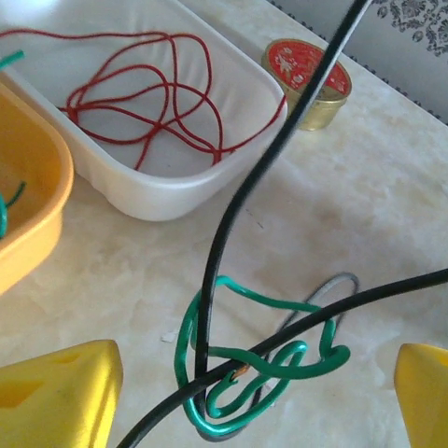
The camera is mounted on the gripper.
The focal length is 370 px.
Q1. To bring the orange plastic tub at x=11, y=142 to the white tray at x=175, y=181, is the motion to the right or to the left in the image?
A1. Right

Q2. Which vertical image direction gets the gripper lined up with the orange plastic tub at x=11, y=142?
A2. Up

